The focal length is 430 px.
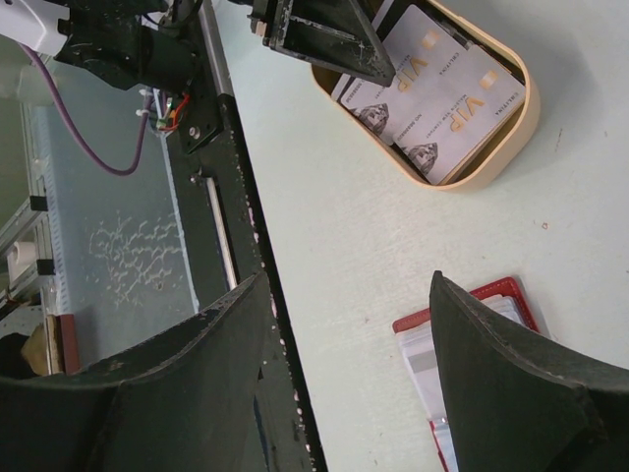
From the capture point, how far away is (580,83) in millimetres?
260

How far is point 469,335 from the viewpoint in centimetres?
9.7

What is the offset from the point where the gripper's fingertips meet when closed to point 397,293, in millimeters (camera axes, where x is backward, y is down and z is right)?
(-194, 30, 56)

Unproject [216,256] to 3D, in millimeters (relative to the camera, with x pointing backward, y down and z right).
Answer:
(-488, 23, -108)

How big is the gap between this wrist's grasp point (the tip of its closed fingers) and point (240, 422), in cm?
5.7

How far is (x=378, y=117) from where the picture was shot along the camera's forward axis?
1.067 feet

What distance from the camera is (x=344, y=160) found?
1.256 feet

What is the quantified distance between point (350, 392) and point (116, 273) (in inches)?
16.61

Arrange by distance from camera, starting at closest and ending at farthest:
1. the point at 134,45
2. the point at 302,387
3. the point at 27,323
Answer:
the point at 302,387
the point at 134,45
the point at 27,323

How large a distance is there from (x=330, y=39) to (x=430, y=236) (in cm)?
16.1

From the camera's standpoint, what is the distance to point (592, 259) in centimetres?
25.2

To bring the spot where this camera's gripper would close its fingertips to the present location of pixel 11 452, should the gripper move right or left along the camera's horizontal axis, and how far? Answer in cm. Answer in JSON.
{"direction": "left", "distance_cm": 4.2}

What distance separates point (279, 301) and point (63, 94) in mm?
632

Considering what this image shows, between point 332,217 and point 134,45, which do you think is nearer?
point 332,217

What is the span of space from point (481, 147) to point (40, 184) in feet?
2.772

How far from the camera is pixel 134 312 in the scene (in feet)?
1.977

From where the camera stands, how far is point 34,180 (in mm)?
862

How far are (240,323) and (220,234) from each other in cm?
38.6

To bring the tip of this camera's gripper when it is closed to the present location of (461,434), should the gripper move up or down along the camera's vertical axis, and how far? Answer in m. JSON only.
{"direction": "down", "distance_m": 0.033}

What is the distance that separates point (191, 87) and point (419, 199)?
0.330 meters

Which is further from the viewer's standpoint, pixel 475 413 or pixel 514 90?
pixel 514 90

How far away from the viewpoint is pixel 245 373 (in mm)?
117

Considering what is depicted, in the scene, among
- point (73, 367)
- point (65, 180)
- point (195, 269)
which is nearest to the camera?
point (195, 269)

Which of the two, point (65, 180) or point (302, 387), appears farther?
point (65, 180)

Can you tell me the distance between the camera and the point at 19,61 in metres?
0.776

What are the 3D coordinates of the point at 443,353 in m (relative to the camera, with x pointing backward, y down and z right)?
(-0.123, 0.035, 0.039)

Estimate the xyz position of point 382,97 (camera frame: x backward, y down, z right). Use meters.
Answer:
(-0.324, -0.107, 0.053)
